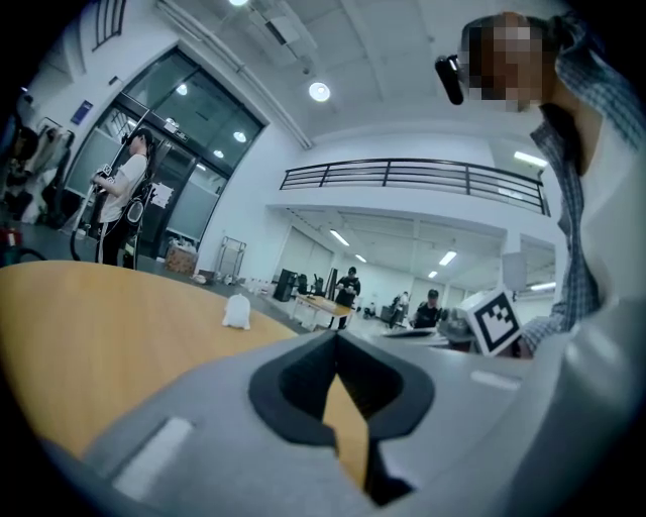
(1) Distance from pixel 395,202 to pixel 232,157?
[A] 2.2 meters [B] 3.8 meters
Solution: [B] 3.8 meters
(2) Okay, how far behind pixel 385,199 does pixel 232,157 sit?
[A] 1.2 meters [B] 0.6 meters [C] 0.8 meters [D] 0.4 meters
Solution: [B] 0.6 meters
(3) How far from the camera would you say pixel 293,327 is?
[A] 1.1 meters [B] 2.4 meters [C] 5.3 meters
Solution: [B] 2.4 meters
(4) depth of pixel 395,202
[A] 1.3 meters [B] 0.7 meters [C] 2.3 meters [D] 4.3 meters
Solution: [C] 2.3 meters
